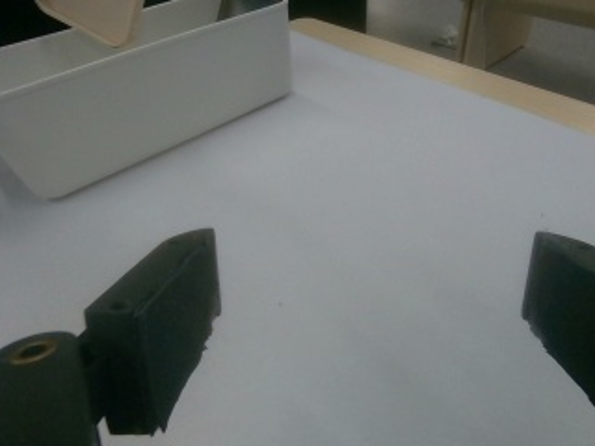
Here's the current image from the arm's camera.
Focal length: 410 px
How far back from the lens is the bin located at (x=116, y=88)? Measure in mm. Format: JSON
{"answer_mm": 327}
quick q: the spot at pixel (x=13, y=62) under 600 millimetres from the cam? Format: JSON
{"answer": true}
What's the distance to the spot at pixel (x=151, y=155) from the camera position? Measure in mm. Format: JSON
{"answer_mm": 374}
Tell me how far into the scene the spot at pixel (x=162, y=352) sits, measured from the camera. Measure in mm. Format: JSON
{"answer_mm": 72}
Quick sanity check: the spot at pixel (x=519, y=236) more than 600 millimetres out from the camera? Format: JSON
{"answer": false}
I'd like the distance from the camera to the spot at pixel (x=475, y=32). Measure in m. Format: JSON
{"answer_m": 1.700}
